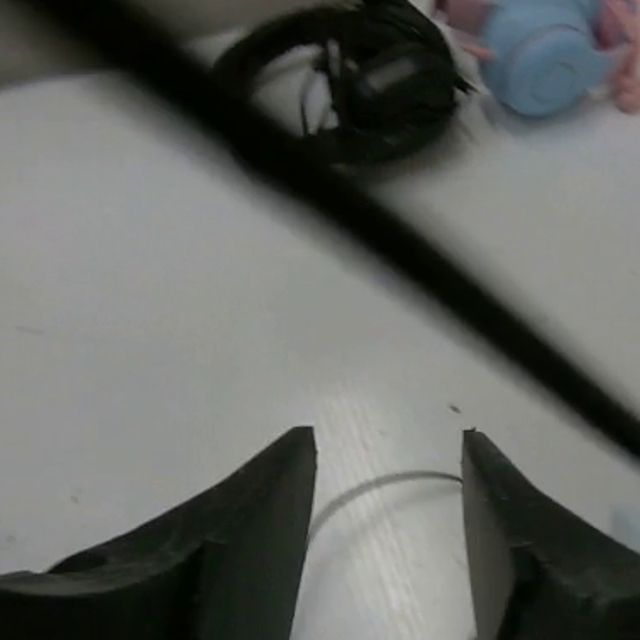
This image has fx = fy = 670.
How much lateral travel brings the tool tip in line with the black headset at column 346, row 70 (millimetres)? Format: JSON Use signs: + is left.
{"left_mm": 42}

